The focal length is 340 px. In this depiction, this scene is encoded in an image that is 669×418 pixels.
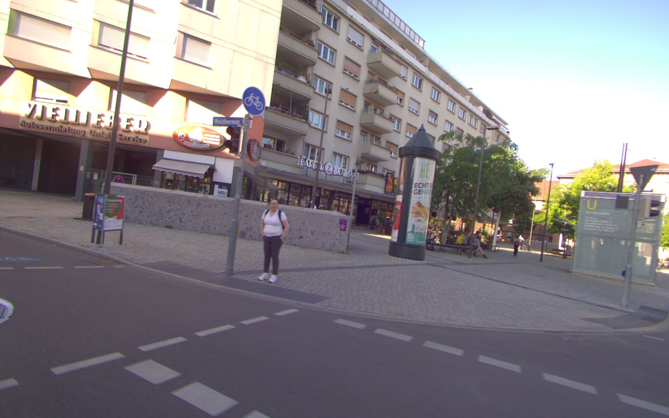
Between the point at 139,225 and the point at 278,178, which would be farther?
the point at 278,178

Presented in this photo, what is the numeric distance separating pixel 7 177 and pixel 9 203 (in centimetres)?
1130

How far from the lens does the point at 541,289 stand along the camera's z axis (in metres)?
12.5

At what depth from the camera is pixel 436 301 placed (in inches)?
321

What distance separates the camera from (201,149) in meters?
19.8

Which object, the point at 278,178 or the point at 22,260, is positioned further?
the point at 278,178

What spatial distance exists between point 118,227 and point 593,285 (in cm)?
1974

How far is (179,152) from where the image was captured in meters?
20.1

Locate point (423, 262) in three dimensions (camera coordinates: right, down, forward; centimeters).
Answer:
(355, 172, 1399)

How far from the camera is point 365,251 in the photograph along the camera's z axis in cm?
1616

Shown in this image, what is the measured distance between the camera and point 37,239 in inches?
363

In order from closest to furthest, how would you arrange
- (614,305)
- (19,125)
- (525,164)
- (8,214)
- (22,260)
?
(22,260), (614,305), (8,214), (19,125), (525,164)

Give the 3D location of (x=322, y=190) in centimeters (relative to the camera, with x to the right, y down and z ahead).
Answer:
(-115, -233, 2950)

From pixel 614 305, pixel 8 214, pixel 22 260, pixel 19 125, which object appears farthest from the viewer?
pixel 19 125

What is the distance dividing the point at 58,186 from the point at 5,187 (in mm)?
3214

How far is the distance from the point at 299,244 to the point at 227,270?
575cm

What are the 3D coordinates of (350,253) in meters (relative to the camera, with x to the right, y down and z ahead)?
(0.60, 1.43, 14.63)

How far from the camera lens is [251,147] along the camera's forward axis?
2095 centimetres

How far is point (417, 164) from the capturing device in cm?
1387

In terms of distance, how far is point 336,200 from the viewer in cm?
3144

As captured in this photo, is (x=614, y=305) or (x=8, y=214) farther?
(x=8, y=214)

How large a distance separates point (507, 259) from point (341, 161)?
16.0 meters

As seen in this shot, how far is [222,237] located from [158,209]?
2623 mm
